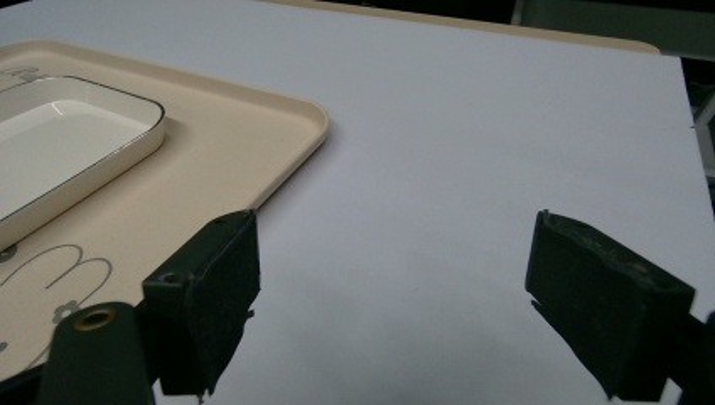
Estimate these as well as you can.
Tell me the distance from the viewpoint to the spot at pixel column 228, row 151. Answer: approximately 241 mm
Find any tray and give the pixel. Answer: column 209, row 159
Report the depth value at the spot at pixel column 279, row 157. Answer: approximately 233 mm
